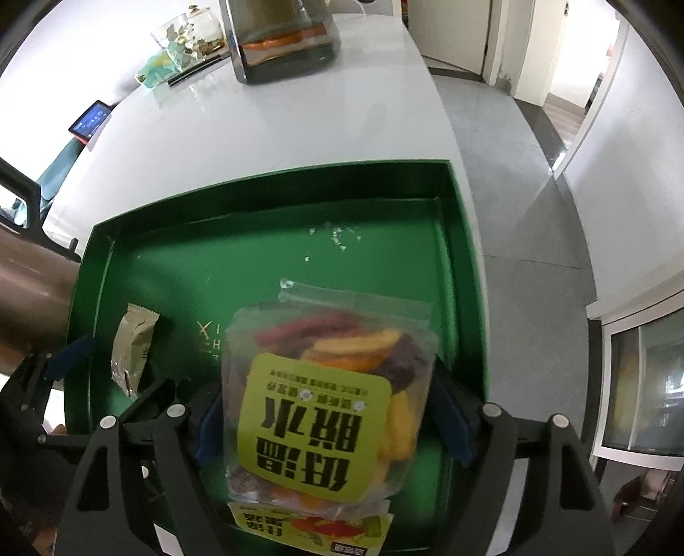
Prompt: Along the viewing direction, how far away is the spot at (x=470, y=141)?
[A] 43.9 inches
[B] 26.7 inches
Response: [A]

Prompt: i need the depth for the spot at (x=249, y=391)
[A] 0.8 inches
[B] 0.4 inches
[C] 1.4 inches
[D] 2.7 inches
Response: [D]

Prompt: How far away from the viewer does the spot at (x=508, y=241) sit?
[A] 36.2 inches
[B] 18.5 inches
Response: [A]

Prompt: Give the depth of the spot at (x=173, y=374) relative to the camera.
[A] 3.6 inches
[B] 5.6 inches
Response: [B]

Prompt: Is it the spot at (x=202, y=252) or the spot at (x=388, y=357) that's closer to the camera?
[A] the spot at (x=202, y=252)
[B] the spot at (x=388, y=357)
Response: [B]

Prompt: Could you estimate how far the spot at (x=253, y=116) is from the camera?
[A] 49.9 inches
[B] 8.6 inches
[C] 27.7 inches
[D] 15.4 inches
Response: [B]

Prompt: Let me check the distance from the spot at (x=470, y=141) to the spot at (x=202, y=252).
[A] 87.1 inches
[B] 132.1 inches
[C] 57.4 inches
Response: [C]

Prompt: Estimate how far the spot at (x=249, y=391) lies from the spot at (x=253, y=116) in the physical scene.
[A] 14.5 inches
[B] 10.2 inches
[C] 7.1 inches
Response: [B]

